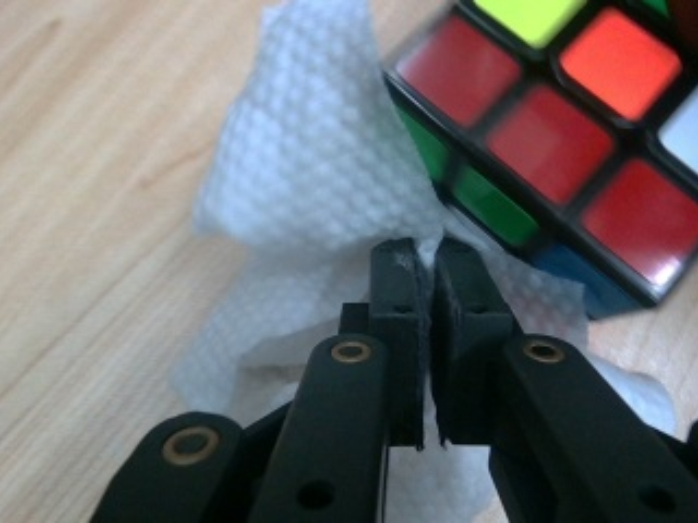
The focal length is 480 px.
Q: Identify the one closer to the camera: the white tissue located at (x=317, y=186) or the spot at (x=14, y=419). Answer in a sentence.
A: Between the white tissue located at (x=317, y=186) and the spot at (x=14, y=419), the one more in the foreground is the white tissue located at (x=317, y=186).
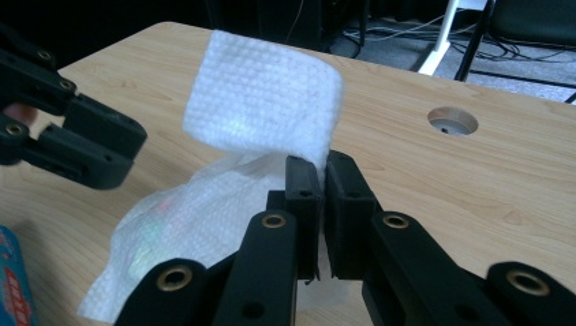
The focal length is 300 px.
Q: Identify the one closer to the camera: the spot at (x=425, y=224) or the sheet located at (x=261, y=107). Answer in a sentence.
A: Between the spot at (x=425, y=224) and the sheet located at (x=261, y=107), the one more in the foreground is the sheet located at (x=261, y=107).
